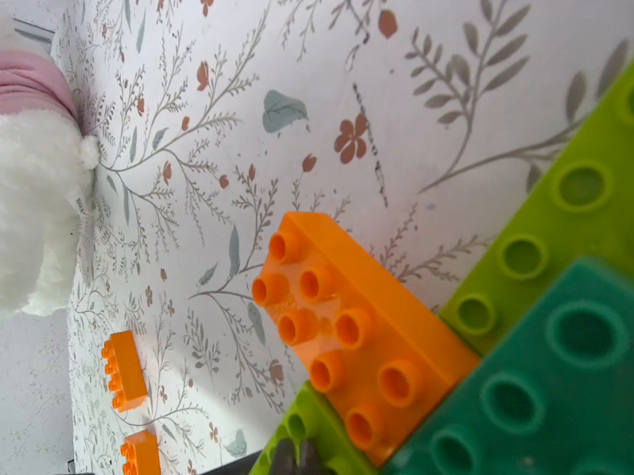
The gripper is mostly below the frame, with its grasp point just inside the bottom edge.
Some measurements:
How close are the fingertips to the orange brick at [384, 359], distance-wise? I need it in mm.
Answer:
39 millimetres
